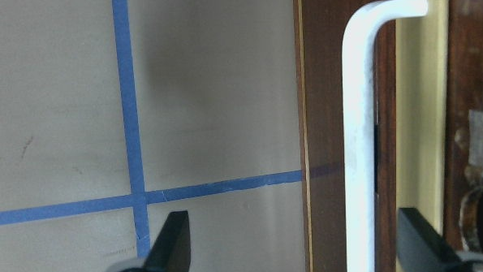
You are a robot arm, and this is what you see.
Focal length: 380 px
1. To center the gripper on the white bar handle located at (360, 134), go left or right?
right
